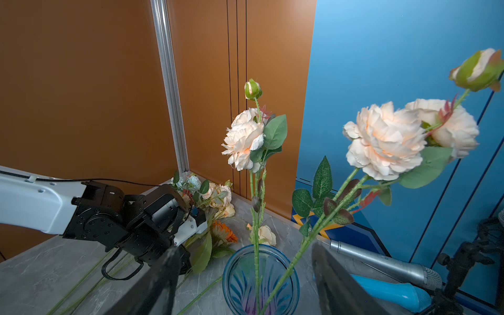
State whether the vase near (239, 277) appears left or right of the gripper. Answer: Left, no doubt.
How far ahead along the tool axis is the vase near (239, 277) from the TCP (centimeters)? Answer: 9.3 cm more.
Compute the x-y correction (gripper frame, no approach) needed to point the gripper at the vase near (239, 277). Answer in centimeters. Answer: You'd move 1.2 cm left and 17.7 cm down.
